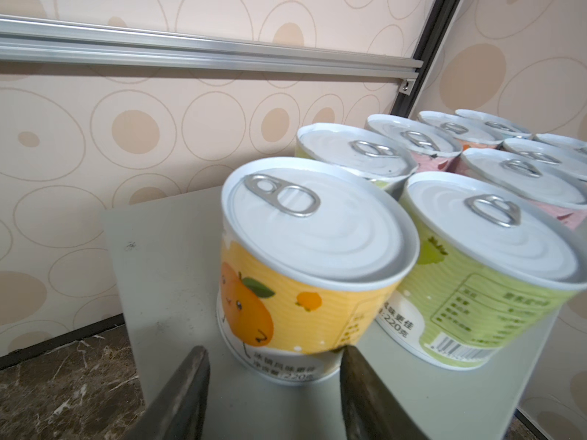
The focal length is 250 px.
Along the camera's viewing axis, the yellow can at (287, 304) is 7.5 cm out.
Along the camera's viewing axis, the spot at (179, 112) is 33.7 cm out.
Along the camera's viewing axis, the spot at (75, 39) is 21.8 cm out.
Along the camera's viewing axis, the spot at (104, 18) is 24.1 cm out.
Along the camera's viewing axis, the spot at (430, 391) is 11.7 cm out.
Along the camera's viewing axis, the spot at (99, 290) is 42.1 cm out.
